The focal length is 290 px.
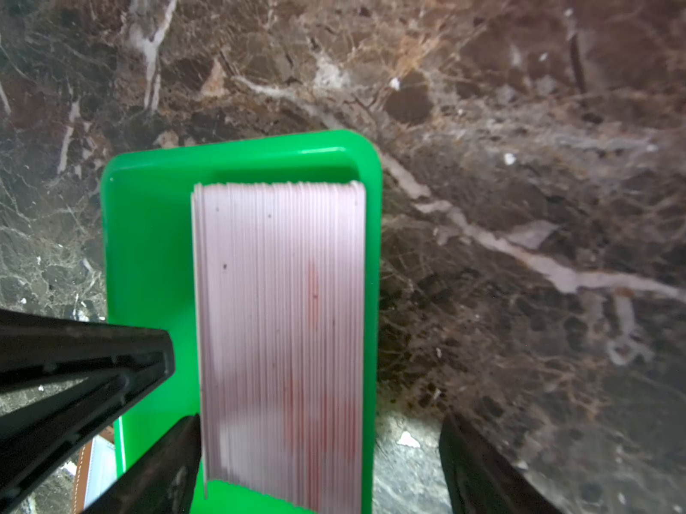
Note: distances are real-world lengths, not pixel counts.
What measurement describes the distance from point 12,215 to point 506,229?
0.270m

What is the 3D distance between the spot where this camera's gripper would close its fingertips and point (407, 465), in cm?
4.7

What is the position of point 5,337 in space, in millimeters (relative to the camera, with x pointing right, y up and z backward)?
(-82, -18, -63)

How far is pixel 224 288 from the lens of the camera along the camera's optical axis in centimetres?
7.9

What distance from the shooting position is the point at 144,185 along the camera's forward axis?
9.5cm

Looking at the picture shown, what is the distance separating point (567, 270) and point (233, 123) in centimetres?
13.6

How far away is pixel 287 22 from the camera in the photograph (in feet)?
0.383

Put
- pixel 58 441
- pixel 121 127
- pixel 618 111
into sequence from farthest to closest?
pixel 121 127
pixel 618 111
pixel 58 441

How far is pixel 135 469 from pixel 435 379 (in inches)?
3.78

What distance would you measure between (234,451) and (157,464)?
2.2 cm

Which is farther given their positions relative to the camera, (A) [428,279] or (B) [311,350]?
(A) [428,279]

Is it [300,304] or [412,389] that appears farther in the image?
[412,389]

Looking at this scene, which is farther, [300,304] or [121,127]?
[121,127]

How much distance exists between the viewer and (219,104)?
0.126 m

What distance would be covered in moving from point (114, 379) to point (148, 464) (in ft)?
0.113

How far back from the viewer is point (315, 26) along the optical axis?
11.4cm

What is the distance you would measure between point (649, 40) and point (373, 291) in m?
0.105

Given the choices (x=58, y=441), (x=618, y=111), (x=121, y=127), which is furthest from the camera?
(x=121, y=127)

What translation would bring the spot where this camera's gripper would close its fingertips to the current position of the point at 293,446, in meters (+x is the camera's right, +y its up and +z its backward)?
(-0.005, 0.005, 0.016)

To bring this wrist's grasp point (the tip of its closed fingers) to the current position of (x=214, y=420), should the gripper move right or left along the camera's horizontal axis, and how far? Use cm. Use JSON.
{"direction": "left", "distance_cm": 3.0}

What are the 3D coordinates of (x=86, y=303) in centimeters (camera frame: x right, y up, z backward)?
(-14.8, -2.5, -15.3)

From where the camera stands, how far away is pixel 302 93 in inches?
4.59

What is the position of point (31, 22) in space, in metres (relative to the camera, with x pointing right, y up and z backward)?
(-0.174, 0.123, -0.151)

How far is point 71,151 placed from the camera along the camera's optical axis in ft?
0.490

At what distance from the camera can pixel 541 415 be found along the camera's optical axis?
0.336 feet

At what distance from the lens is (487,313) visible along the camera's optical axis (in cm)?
10.5

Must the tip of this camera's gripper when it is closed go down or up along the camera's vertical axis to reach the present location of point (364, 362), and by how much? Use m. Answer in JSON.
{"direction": "up", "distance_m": 0.029}
